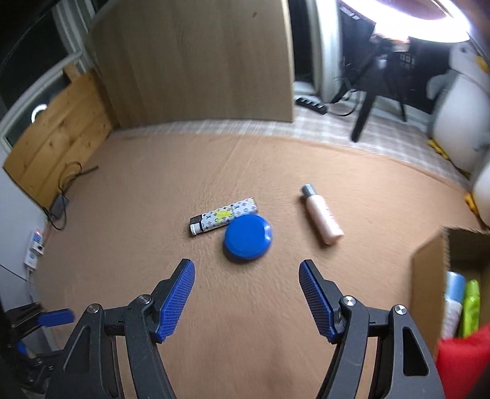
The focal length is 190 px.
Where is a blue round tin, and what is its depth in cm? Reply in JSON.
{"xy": [247, 238], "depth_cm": 19.5}
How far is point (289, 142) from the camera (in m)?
0.277
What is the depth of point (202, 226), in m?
0.214
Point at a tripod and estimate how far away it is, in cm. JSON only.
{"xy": [364, 107], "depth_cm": 22.4}
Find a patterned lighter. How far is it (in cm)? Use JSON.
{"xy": [224, 215], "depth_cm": 21.7}
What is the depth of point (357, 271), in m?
0.160
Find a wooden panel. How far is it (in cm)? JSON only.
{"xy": [196, 61], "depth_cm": 27.0}
